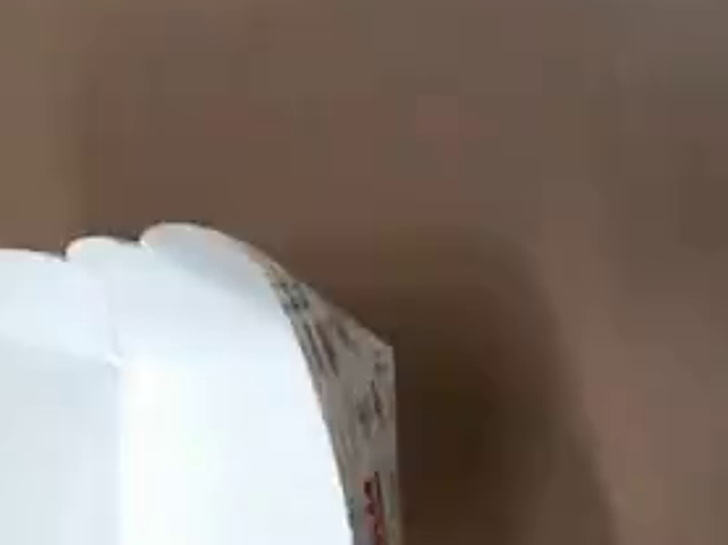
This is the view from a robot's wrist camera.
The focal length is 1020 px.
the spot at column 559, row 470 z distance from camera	20.4 cm
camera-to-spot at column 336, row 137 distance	21.5 cm
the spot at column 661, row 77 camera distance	18.2 cm
